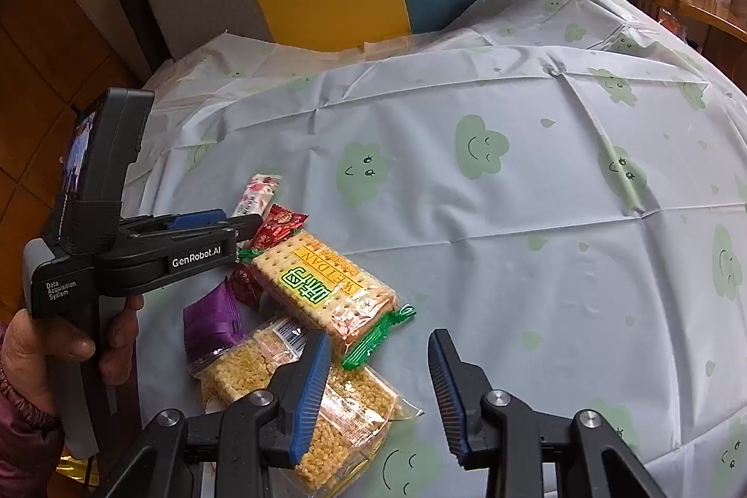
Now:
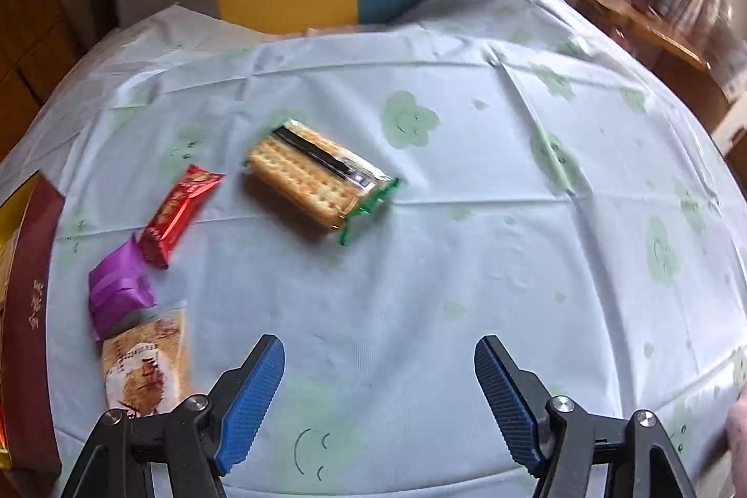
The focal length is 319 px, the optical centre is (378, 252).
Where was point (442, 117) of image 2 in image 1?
[512, 139]
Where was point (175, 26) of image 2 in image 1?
[229, 55]
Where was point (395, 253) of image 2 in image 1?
[477, 287]
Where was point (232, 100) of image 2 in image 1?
[303, 134]
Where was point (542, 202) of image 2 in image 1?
[613, 224]
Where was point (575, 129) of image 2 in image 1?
[640, 138]
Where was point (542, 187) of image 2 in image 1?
[612, 207]
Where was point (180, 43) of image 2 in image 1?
[238, 71]
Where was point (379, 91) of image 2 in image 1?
[448, 116]
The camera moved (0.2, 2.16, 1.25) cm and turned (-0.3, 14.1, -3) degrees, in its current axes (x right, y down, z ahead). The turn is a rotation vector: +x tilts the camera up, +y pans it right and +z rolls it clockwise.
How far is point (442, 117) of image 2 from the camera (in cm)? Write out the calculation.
In image 1: (512, 139)
Lens distortion: too large to triangulate
Depth ≈ 23.6 cm
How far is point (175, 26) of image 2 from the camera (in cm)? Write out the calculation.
In image 1: (229, 55)
Lens distortion: too large to triangulate
Depth ≈ 47.5 cm
